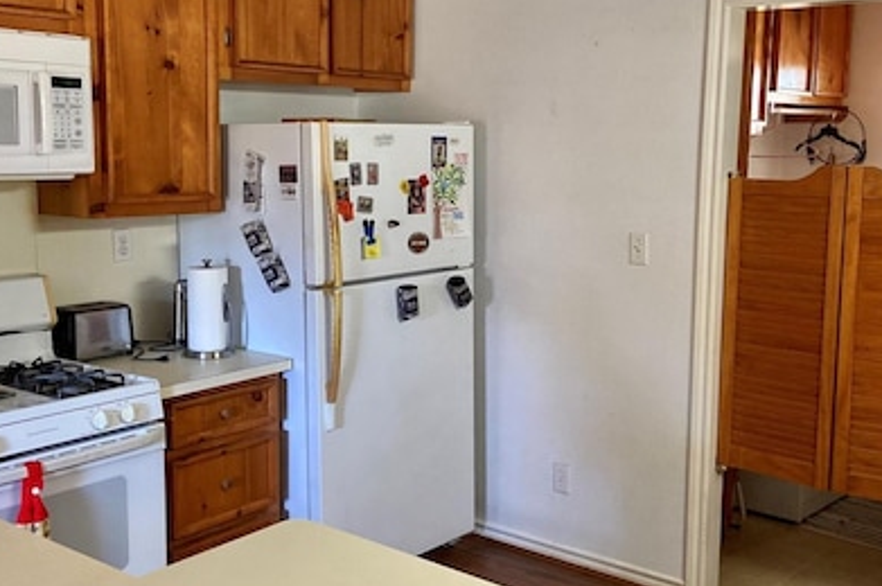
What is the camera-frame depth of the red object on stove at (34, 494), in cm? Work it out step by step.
Edge pixels: (33, 460), (33, 533)
True size across the line of sight ≈ 17.7 cm
Size in the image = 533 − 460 = 73 px
Focal length ≈ 1050 px
Distance = focal length × true size / size in the image = 1050 × 17.7 / 73 = 254.6 cm
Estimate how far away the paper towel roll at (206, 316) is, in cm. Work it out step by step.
Edge pixels: (207, 266), (206, 357)
True size across the line of sight ≈ 28.9 cm
Size in the image = √((207 − 206)² + (357 − 266)²) = 91 px
Distance = focal length × true size / size in the image = 1050 × 28.9 / 91 = 333.5 cm
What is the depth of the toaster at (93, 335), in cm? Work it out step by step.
Edge pixels: (52, 331), (133, 331)
True size across the line of sight ≈ 25.3 cm
Size in the image = 133 − 52 = 81 px
Distance = focal length × true size / size in the image = 1050 × 25.3 / 81 = 328.0 cm
